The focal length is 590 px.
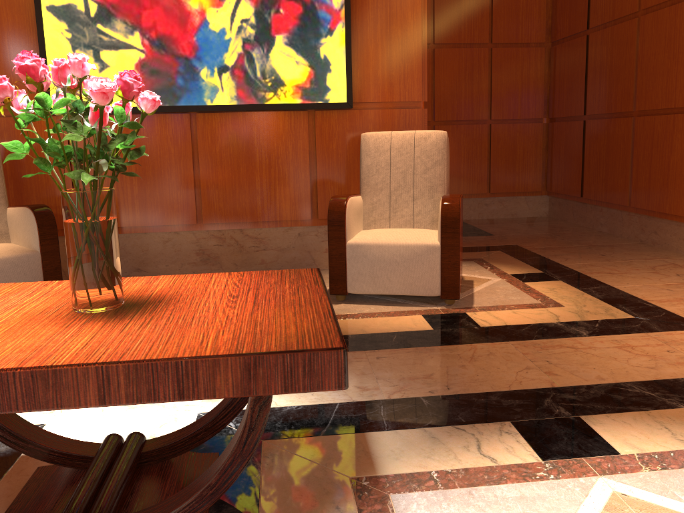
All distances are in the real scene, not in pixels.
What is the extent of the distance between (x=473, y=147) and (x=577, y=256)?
2.27 m

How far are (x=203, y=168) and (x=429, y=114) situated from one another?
3.09m

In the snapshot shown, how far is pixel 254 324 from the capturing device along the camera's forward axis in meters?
1.27

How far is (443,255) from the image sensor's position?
321 centimetres

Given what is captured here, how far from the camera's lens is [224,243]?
4.17 m

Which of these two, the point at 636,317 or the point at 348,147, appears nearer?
the point at 636,317

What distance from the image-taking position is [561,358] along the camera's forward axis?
246 cm

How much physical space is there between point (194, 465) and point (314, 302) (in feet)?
2.17

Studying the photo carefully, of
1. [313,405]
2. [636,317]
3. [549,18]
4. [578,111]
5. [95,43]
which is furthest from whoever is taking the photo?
[549,18]

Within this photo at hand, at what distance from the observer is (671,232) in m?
4.61

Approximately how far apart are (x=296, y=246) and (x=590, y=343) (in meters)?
2.18

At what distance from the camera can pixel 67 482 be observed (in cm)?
157

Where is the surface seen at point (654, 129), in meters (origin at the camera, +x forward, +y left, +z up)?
(4.68, -2.47, 0.82)

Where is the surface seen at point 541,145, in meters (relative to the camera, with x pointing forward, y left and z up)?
(6.53, -2.20, 0.96)

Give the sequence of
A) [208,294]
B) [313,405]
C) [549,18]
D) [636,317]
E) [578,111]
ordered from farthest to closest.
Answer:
[549,18], [578,111], [636,317], [313,405], [208,294]

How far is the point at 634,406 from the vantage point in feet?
6.61

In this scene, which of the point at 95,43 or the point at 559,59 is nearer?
the point at 95,43

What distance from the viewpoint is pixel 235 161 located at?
4.05 m

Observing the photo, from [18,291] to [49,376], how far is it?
2.21ft

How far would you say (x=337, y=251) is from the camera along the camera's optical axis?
334 cm

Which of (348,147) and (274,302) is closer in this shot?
(274,302)

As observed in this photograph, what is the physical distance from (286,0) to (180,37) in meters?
0.73

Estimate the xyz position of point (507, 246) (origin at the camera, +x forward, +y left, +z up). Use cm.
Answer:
(498, -139, -11)
